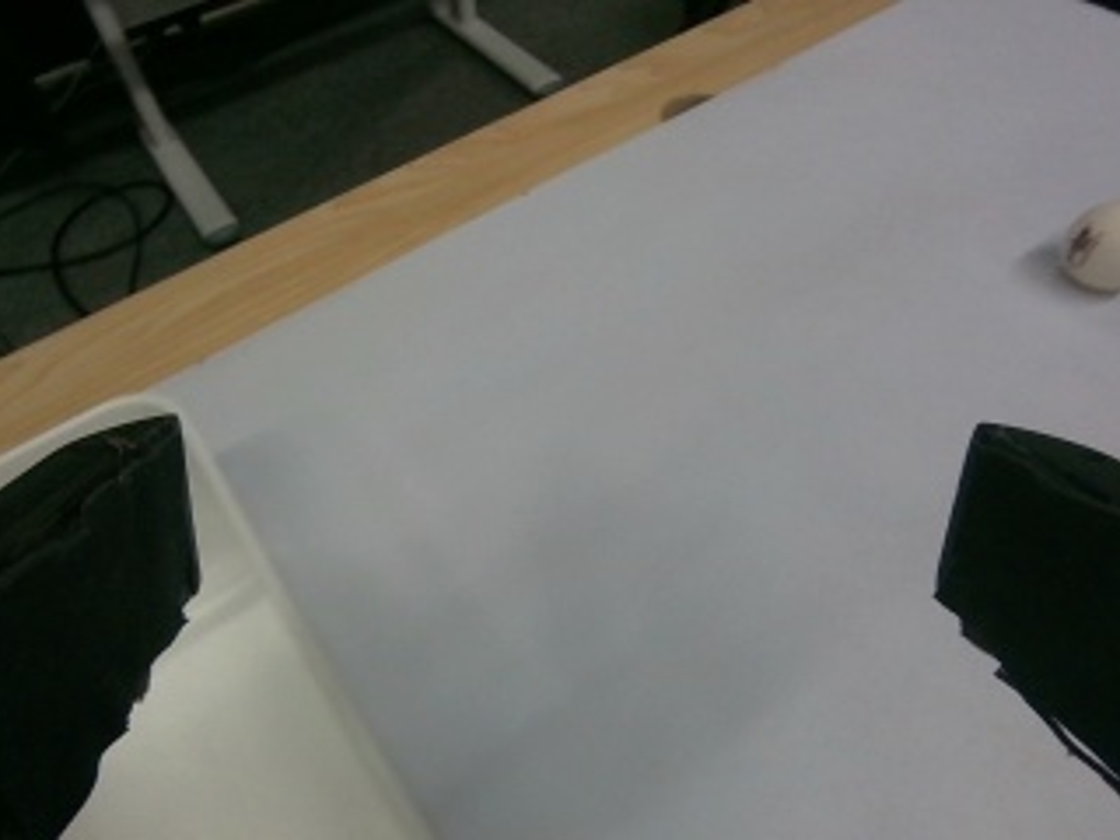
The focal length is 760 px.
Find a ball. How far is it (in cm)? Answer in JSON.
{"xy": [1118, 246], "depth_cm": 32.9}
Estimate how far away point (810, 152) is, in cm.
43.4
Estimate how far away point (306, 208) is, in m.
1.468
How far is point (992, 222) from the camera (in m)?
0.388
